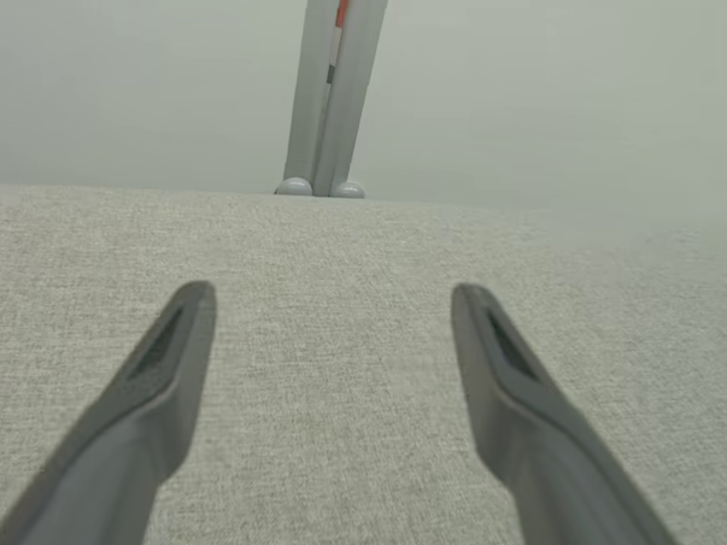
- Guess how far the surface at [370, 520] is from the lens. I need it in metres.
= 0.174
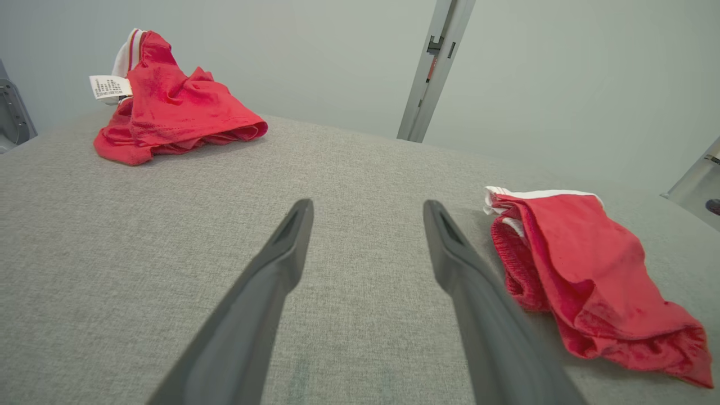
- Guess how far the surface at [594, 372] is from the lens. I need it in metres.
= 0.185
